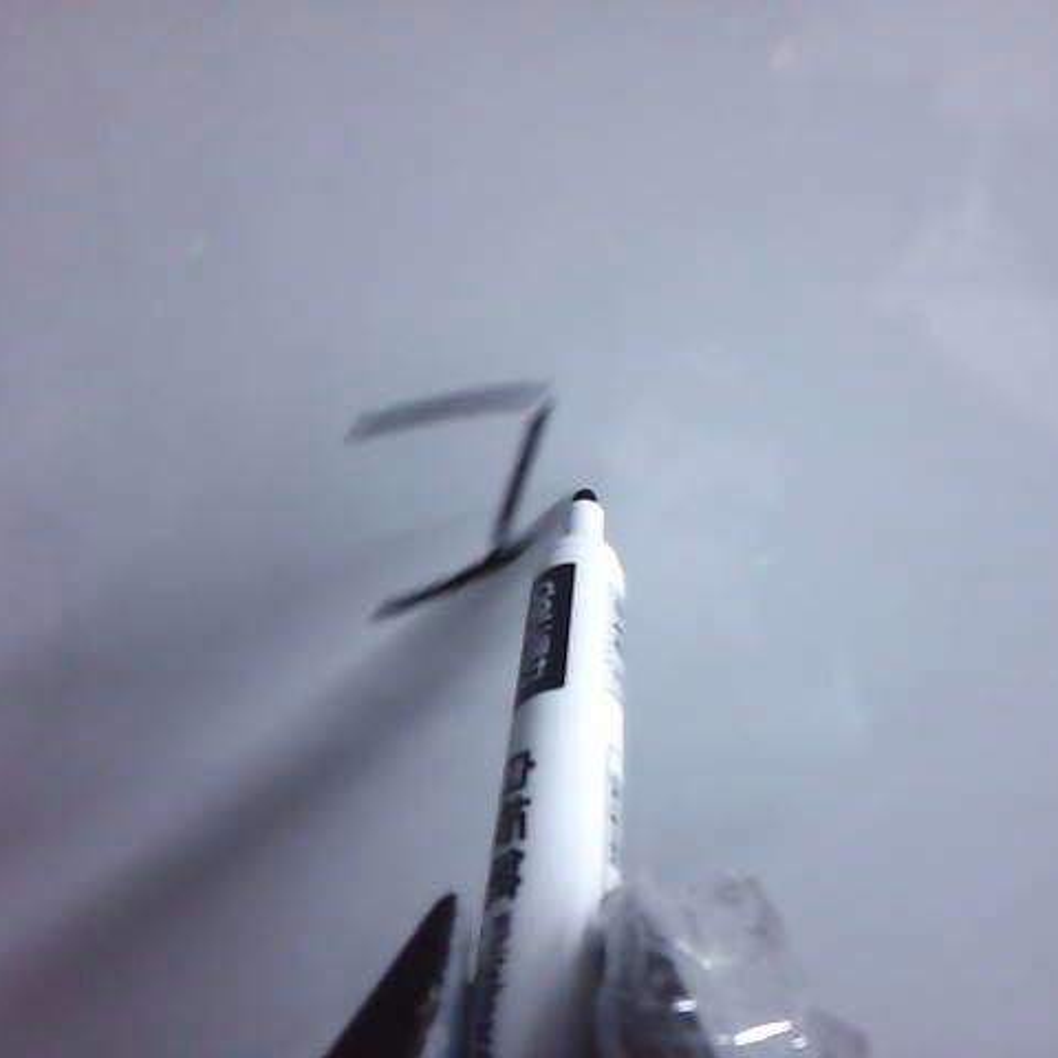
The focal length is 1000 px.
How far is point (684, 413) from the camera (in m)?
0.18
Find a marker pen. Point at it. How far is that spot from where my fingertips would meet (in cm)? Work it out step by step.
Where the fingertips would meet: pixel (544, 916), depth ≈ 9.6 cm
Marker pen: pixel (554, 860), depth ≈ 10.6 cm
Forward = object depth − fingertip depth = 10.6 − 9.6 = 1.0 cm
Right of the fingertips ≈ 0.0 cm
Down from the fingertips ≈ -0.2 cm
Straight-line distance = √(forward² + right² + down²) = √(1.0² + 0.0² + (-0.2)²) = 1.0 cm
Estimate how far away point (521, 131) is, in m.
0.17
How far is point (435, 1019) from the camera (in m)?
0.08
